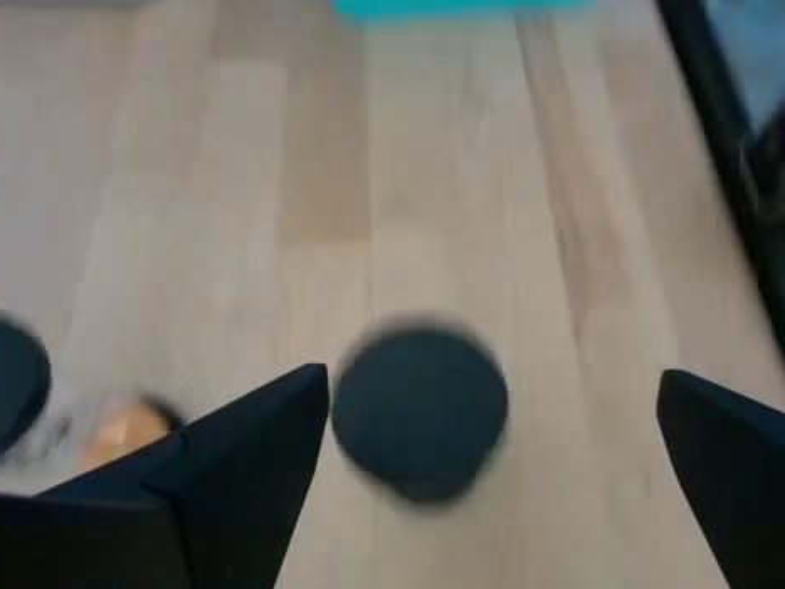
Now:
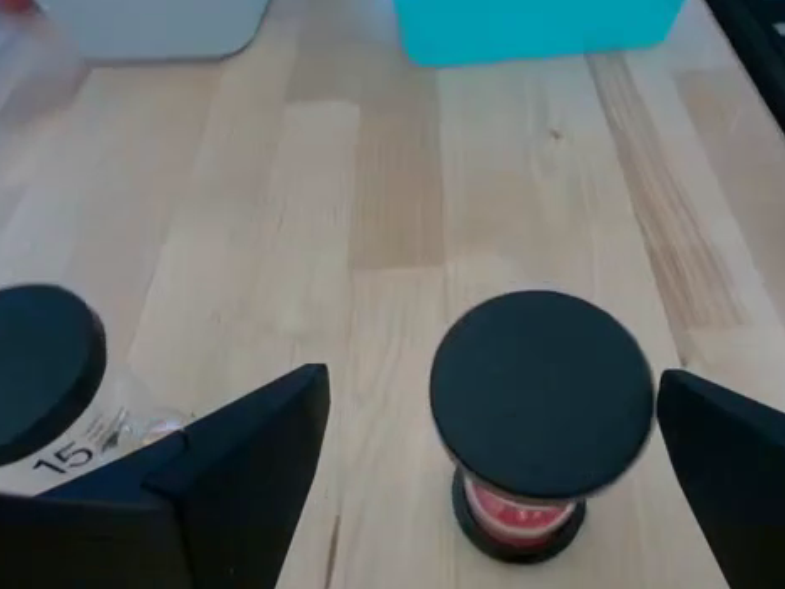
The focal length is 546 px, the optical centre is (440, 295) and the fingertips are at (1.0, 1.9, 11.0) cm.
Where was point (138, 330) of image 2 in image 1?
[74, 315]
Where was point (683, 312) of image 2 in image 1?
[581, 290]
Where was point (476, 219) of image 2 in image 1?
[400, 195]
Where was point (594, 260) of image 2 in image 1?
[506, 238]
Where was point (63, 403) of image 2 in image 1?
[19, 418]
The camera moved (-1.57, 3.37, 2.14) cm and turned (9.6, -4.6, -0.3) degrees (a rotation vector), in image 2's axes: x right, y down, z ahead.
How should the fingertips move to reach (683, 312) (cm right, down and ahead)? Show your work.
Same point in image 1: (581, 290)
Lens distortion: small
With the camera's turn undone = (581, 290) rotated by (-9.6, 4.6, 0.3) degrees = (631, 384)
Shift in y = 384 − 312 = 72 px
Pixels from centre = 384 − 295 = 89 px
Depth = (focal length × move down − pixels from centre × move ahead) / shift = (546 × 3.37 − 89 × 2.14) / 72 = (1840.02 − 190.46) / 72 = 1649.56 / 72 = 22.9 cm
Right of the camera = (x − centre x) × depth / focal length = (683 − 440) × 22.9 / 546 = 10.2 cm
Down from the camera = (y − centre y) × depth / focal length = (312 − 295) × 22.9 / 546 = 0.7 cm
Offset = (right, down, depth) − fingertips = (10.2, 0.7, 22.9) − (1.0, 1.9, 11.0) = (9.2, -1.2, 11.9) cm
Between the fingers? no
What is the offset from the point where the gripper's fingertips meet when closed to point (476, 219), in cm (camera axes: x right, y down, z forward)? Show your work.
Same point in image 1: (400, 195)
Lens distortion: small
With the camera's turn undone = (400, 195) rotated by (-9.6, 4.6, 0.3) degrees = (445, 288)
Shift in y = 288 − 219 = 69 px
Pixels from centre = 288 − 295 = -7 px
Depth = (focal length × move down − pixels from centre × move ahead) / shift = (546 × 3.37 − (-7) × 2.14) / 69 = (1840.02 − (-14.98)) / 69 = 1855 / 69 = 26.9 cm
Right of the camera = (x − centre x) × depth / focal length = (476 − 440) × 26.9 / 546 = 1.8 cm
Down from the camera = (y − centre y) × depth / focal length = (219 − 295) × 26.9 / 546 = -3.7 cm
Offset = (right, down, depth) − fingertips = (1.8, -3.7, 26.9) − (1.0, 1.9, 11.0) = (0.8, -5.6, 15.9) cm
Between the fingers? no
